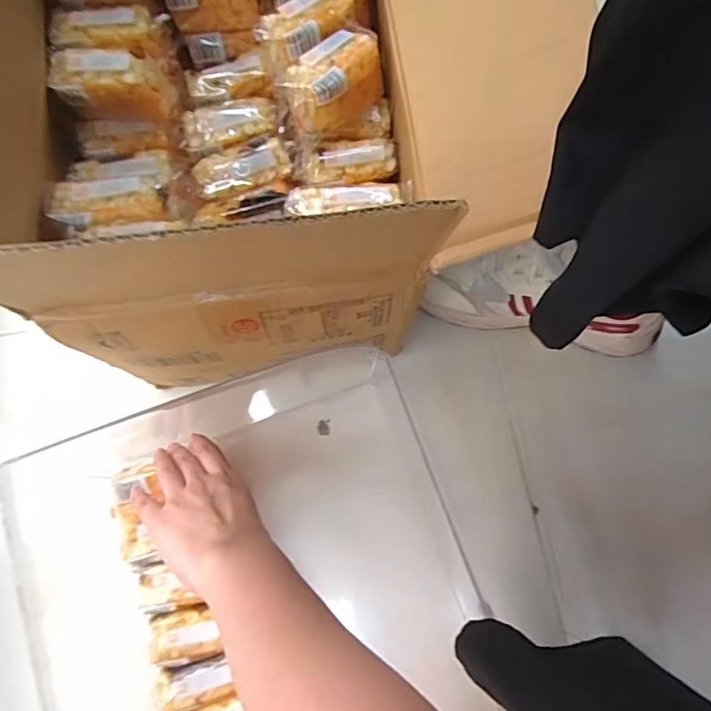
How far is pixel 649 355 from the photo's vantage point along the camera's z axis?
1.636ft

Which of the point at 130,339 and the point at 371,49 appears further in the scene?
the point at 371,49

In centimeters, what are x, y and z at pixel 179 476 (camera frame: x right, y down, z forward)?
(-13.1, 9.0, 38.0)

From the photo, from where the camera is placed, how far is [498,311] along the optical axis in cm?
48.1

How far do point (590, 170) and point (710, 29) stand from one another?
7.3 centimetres

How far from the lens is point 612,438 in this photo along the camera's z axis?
496mm

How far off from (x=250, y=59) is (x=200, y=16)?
0.182 ft

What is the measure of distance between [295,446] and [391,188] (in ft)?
0.839

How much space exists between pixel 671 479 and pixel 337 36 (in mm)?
478

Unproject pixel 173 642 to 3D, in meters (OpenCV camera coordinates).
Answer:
(-0.141, 0.222, 0.395)

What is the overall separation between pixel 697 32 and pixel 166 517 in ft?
1.249

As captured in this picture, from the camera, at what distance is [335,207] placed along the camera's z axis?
14.15 inches

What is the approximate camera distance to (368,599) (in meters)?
0.453

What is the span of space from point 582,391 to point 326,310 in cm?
30.4

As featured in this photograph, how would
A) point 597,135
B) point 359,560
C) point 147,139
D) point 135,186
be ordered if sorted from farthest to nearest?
1. point 359,560
2. point 147,139
3. point 135,186
4. point 597,135

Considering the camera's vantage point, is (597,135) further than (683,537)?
No

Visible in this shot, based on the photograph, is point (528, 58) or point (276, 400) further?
point (276, 400)

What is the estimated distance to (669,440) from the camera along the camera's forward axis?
1.590 feet

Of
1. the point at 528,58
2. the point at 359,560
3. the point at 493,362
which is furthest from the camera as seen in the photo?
the point at 493,362

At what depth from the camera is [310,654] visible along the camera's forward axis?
8.37 inches

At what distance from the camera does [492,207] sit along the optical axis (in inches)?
12.36

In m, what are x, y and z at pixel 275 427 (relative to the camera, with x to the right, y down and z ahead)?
(-0.077, 0.069, 0.491)

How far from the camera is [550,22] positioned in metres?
0.312
